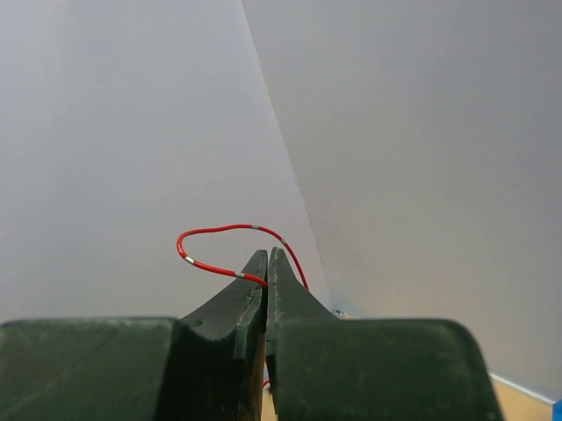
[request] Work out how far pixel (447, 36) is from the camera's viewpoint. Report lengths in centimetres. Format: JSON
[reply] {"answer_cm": 42.0}
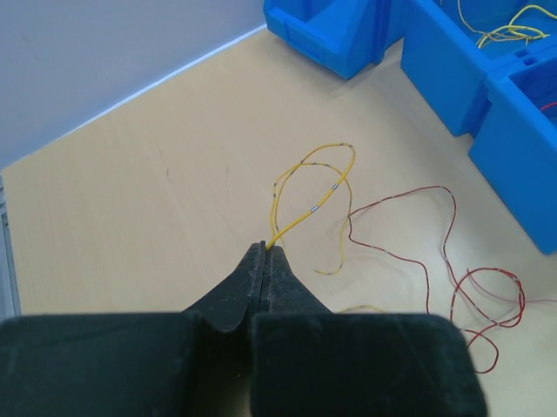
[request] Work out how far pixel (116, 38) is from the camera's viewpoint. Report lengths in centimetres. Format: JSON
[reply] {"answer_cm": 43.5}
